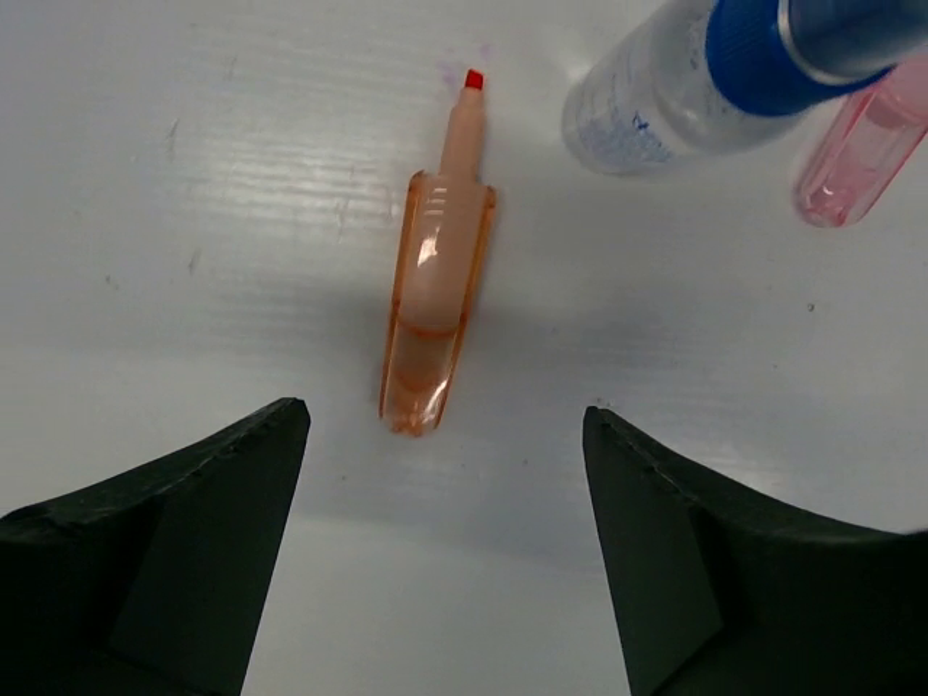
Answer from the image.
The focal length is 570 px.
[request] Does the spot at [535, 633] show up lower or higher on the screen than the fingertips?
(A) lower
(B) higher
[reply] (A) lower
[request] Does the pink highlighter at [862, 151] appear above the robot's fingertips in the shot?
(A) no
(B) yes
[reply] (B) yes
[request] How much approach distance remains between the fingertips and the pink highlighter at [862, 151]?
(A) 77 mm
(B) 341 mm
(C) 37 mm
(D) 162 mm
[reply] (A) 77 mm
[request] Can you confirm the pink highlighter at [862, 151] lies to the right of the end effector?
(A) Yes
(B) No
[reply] (A) Yes
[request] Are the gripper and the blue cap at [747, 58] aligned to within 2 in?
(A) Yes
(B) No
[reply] (B) No
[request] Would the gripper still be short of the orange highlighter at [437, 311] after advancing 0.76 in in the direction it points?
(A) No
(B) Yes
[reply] (B) Yes
